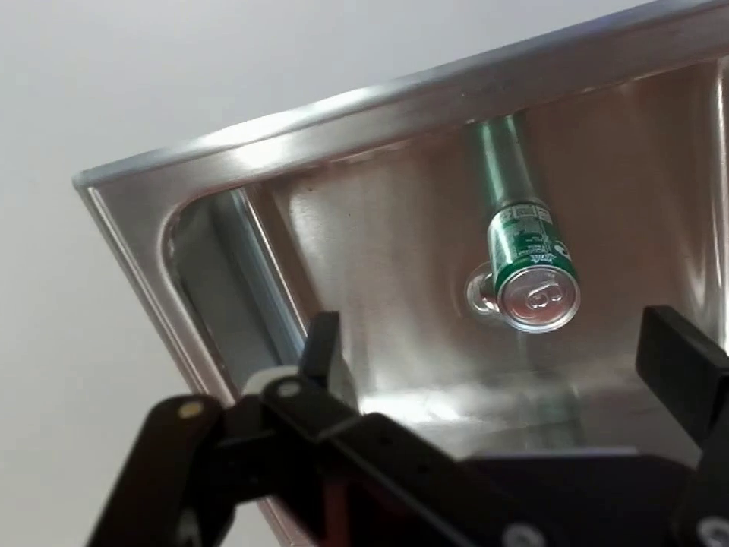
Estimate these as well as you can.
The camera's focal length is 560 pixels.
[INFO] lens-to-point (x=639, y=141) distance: 39.3 cm
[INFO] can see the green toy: false
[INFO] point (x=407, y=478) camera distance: 8.3 cm
